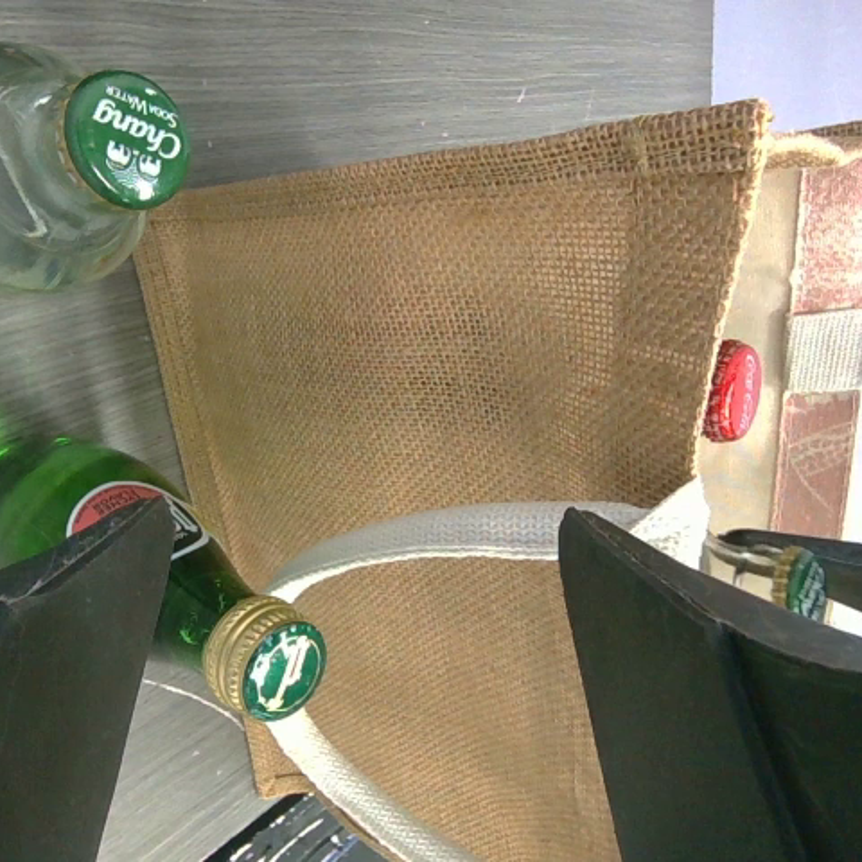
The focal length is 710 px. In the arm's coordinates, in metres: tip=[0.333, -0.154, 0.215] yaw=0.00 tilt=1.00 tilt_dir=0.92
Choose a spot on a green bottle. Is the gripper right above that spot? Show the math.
Green bottle: at (33, 492)
Going straight down, the gripper lands at: (34, 417)
Error right in the image ≈ -0.025 m
Error up in the image ≈ -0.015 m
Image right, in the arm's axes = (cos(yaw), sin(yaw)) = (cos(0.00), sin(0.00)) = (1.000, 0.000)
Image up, in the arm's axes = (-sin(yaw), cos(yaw)) = (0.000, 1.000)
Move = error right × image right + error up × image up = -0.025 × (1.000, 0.000) + (-0.015) × (0.000, 1.000) = (-0.025, -0.015) m
Goal = tip + move = (0.333, -0.154) + (-0.025, -0.015) = (0.308, -0.169) m
Distance to move = √((-0.025)² + (-0.015)²) = 0.029 m
Lined up (within 0.02 m)? 0.029 ≥ 0.02, so no
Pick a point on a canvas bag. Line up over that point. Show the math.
Canvas bag: at (478, 324)
Going straight down, the gripper lands at: (34, 417)
Error right in the image ≈ 0.068 m
Error up in the image ≈ 0.041 m
Image right, in the arm's axes = (cos(yaw), sin(yaw)) = (cos(0.00), sin(0.00)) = (1.000, 0.000)
Image up, in the arm's axes = (-sin(yaw), cos(yaw)) = (0.000, 1.000)
Move = error right × image right + error up × image up = 0.068 × (1.000, 0.000) + 0.041 × (0.000, 1.000) = (0.068, 0.041) m
Goal = tip + move = (0.333, -0.154) + (0.068, 0.041) = (0.401, -0.113) m
Distance to move = √(0.068² + 0.041²) = 0.079 m
Lined up to begin with (within 0.02 m)? 0.079 ≥ 0.02, so no
